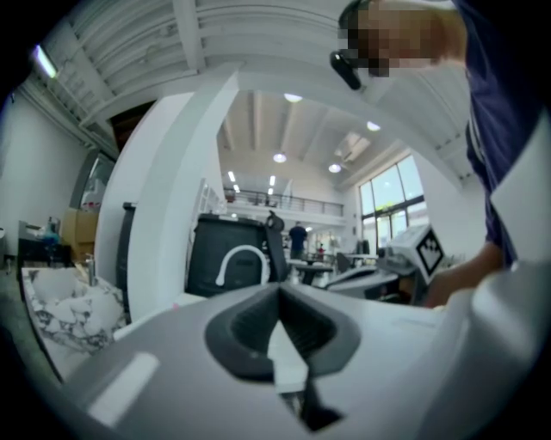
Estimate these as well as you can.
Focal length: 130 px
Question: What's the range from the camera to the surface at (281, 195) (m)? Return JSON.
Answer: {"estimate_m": 6.10}

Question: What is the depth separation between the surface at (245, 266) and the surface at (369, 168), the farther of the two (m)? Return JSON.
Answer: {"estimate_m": 3.74}

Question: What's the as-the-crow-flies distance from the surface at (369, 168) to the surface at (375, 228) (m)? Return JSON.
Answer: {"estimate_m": 2.53}

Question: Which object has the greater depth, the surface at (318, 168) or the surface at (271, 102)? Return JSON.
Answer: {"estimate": "surface at (318, 168)"}

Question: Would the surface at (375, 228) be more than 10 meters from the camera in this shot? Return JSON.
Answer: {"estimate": false}

